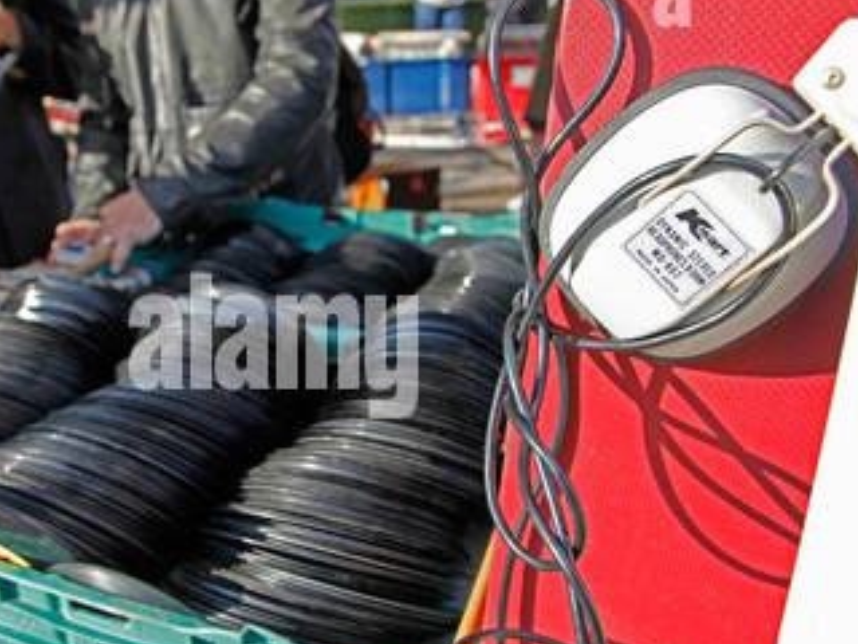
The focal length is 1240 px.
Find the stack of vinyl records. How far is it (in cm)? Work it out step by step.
Location: (374, 492)
Endpoints: (282, 631), (518, 256)
Span in the image = √((518 - 282)² + (631 - 256)²) = 443 px
Real span ≈ 29.1 cm
Depth = focal length · real span / span in the image = 1240 · 29.1 / 443 = 81.5 cm
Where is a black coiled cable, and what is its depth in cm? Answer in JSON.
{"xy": [529, 401], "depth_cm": 63.1}
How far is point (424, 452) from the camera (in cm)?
84.0
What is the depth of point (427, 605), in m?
0.790
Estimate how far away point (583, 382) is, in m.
0.619
